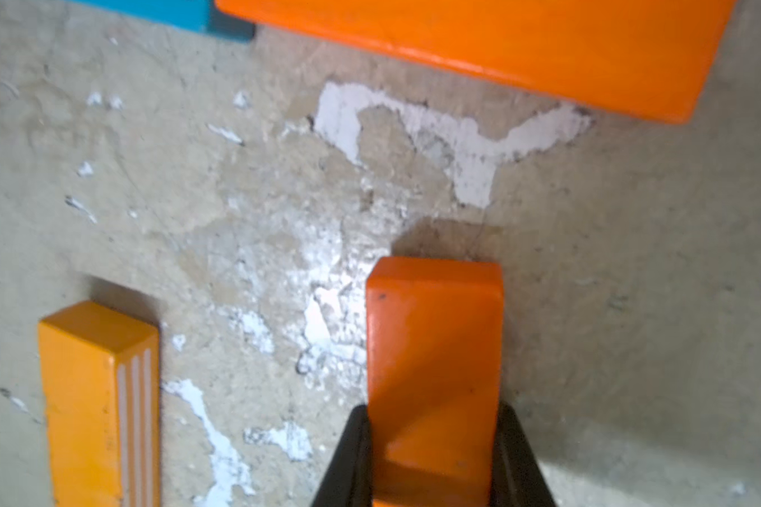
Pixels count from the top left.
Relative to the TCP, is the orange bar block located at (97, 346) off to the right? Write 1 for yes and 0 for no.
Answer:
0
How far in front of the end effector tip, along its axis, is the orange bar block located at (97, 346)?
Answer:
Approx. 0.014 m.
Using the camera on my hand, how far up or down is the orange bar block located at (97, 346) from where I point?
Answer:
The orange bar block located at (97, 346) is 0.010 m up.
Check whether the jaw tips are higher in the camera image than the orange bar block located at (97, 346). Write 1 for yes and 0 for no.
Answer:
0.
